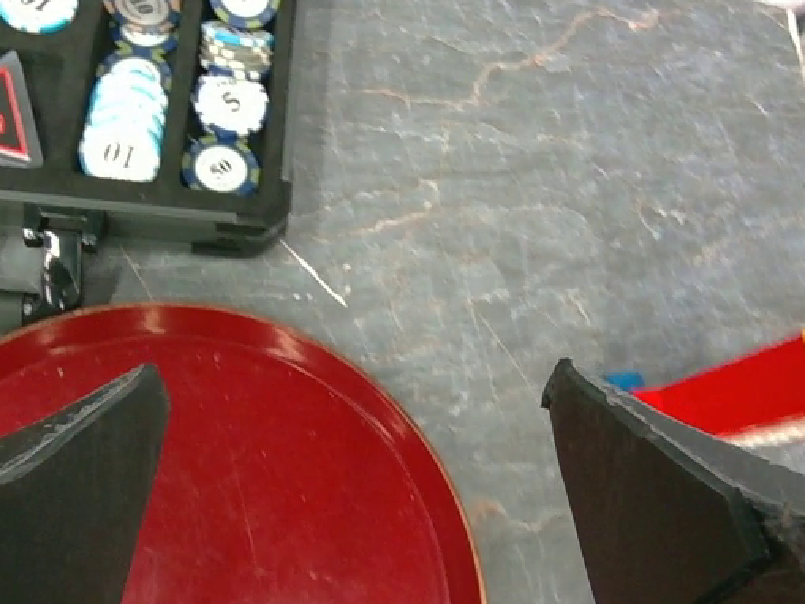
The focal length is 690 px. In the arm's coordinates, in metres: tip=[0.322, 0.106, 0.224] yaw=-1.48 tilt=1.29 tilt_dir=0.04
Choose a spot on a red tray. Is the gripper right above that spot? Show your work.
Red tray: at (304, 571)
Spot straight below the gripper: (278, 498)
Offset right in the picture ≈ 0.014 m
Offset up in the picture ≈ -0.034 m
Picture right, in the arm's axes = (cos(yaw), sin(yaw)) = (cos(-1.48), sin(-1.48)) = (0.091, -0.996)
Picture up, in the arm's axes = (-sin(yaw), cos(yaw)) = (0.996, 0.091)
Move = offset right · picture right + offset up · picture up = 0.014 · (0.091, -0.996) + (-0.034) · (0.996, 0.091) = (-0.033, -0.017) m
New position = tip + move = (0.322, 0.106) + (-0.033, -0.017) = (0.289, 0.089) m
Distance to move = √((-0.033)² + (-0.017)²) = 0.037 m
Lined up (within 0.02 m)? 0.037 ≥ 0.02, so no
